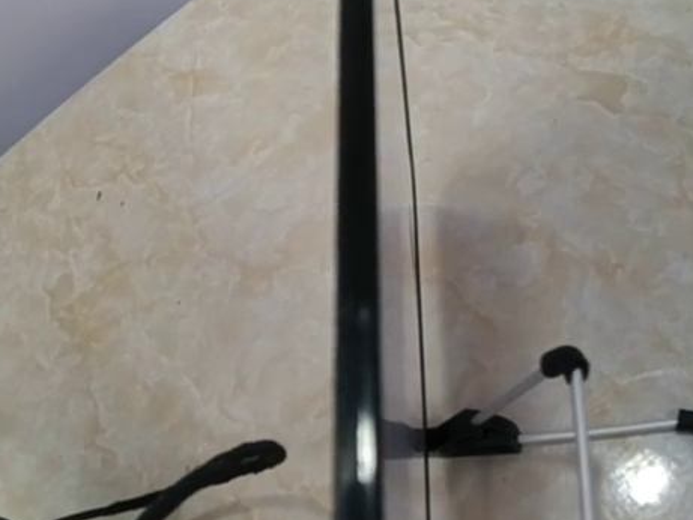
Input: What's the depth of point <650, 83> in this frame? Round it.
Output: around 45 centimeters
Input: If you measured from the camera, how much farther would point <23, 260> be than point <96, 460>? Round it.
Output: around 11 centimeters
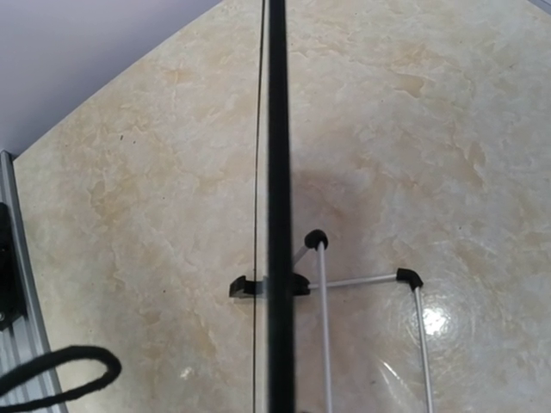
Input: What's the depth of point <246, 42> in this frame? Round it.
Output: around 58 centimeters
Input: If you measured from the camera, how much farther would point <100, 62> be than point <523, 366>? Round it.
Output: around 36 centimeters
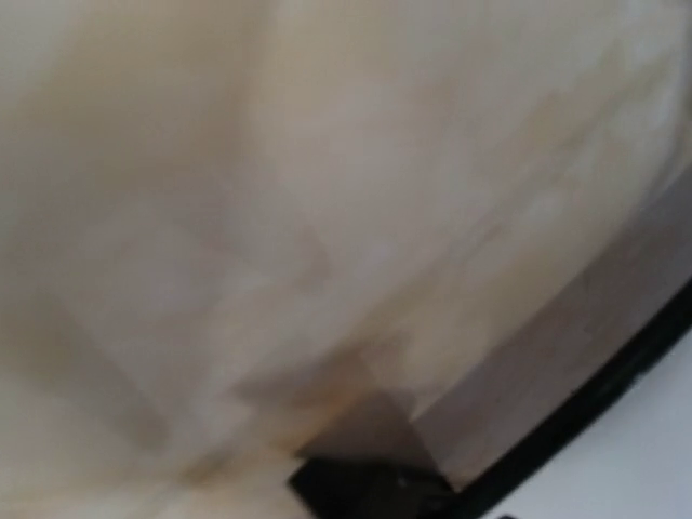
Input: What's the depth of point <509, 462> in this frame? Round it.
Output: around 10 centimeters
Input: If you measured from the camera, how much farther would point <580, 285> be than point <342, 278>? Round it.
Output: around 4 centimeters
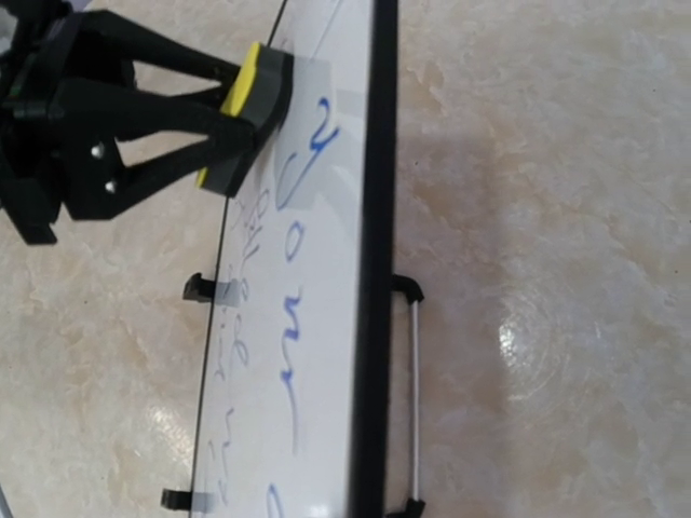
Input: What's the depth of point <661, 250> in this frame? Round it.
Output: around 32 centimeters
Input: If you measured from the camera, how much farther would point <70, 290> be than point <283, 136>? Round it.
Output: around 25 centimeters
